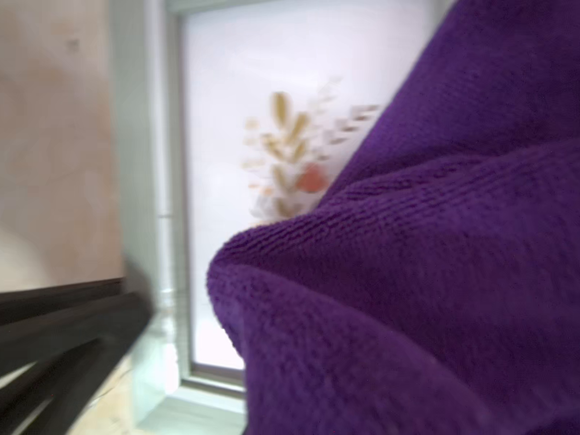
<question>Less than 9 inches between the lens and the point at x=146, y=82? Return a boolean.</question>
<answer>true</answer>
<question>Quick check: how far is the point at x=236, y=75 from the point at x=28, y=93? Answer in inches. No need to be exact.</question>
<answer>~5 inches</answer>
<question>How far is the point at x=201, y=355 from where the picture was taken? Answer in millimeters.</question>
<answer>About 117 millimeters.</answer>
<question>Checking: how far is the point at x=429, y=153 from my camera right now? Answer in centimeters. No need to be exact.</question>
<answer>Roughly 8 centimeters from the viewpoint.</answer>
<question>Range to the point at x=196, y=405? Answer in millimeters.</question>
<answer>Maybe 115 millimeters.</answer>
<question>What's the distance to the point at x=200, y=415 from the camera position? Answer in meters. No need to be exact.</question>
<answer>That's 0.11 meters.</answer>
